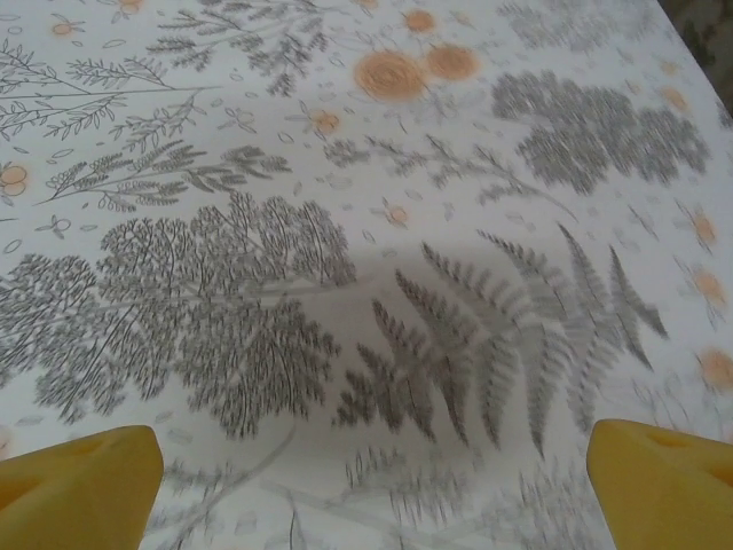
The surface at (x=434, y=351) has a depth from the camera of 0.19 metres.
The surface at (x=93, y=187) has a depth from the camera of 0.20 metres.
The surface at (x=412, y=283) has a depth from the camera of 0.20 metres.
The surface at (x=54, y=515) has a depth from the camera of 0.06 metres.
